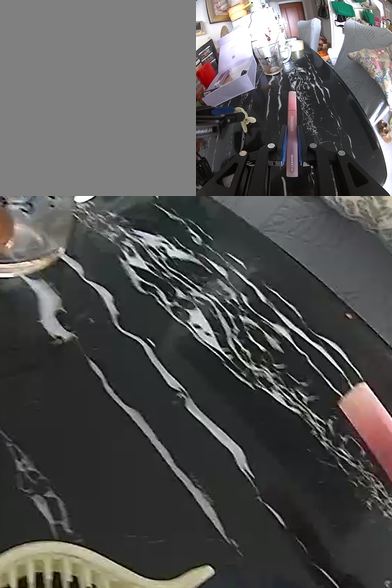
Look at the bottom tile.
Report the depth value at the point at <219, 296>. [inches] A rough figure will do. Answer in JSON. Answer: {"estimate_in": 11}
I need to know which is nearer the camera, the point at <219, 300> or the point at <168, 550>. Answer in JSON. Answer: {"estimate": "point at <168, 550>"}
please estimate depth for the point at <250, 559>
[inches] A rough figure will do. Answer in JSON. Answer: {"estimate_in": 7}
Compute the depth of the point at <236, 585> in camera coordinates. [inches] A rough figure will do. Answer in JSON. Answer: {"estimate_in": 6}
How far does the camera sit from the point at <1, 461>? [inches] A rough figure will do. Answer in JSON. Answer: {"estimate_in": 6}
